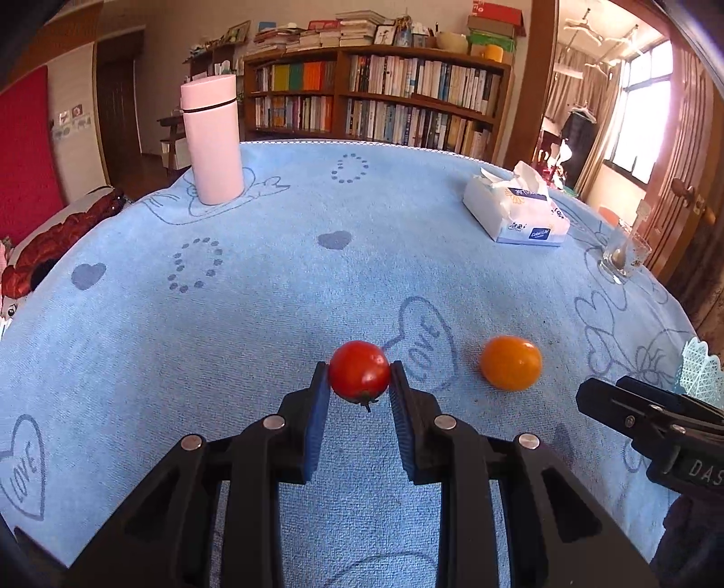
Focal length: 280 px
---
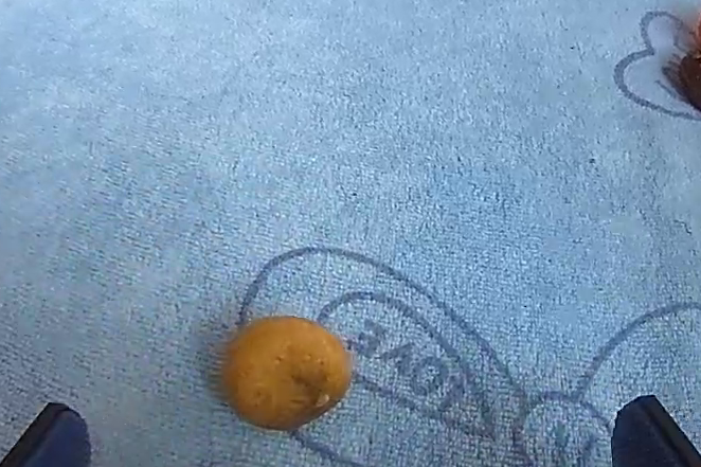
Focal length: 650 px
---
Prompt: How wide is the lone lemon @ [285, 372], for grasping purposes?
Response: 2.8 cm

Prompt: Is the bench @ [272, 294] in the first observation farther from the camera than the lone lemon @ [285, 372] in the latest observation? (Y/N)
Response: Y

